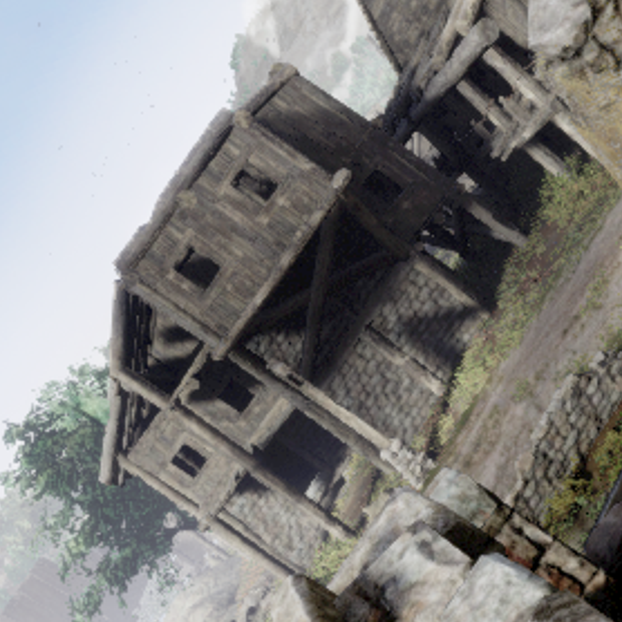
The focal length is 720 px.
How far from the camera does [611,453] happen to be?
11009 mm

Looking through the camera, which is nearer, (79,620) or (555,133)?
(555,133)

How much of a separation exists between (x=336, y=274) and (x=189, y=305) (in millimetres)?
3963

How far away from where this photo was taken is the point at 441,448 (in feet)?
57.2

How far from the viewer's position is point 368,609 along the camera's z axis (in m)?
2.40

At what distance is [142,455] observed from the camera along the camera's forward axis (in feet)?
69.8

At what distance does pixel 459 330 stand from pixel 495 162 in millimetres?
5328

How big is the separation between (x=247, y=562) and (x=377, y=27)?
28.6m

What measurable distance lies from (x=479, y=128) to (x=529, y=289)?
5340 mm

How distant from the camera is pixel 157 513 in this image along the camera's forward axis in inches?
1253

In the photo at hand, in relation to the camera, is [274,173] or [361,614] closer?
[361,614]

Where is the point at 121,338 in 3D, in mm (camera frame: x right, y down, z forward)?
(-4872, 806, 18819)

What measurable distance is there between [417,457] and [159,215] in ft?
27.3

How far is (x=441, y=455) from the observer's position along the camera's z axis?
1683 centimetres

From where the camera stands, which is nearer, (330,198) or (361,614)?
(361,614)

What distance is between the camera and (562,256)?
1750cm

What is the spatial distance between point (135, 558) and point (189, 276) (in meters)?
13.0

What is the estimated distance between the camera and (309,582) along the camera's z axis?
8.60 feet

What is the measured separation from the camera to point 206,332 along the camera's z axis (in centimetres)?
1684

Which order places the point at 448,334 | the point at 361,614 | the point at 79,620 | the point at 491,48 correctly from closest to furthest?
the point at 361,614 < the point at 491,48 < the point at 448,334 < the point at 79,620

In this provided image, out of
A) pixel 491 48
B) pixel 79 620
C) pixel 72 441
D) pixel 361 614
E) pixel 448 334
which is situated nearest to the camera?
pixel 361 614

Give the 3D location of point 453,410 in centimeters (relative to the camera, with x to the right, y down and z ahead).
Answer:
(368, 262, 1811)

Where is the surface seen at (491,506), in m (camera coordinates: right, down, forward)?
(1.40, 1.52, 5.36)
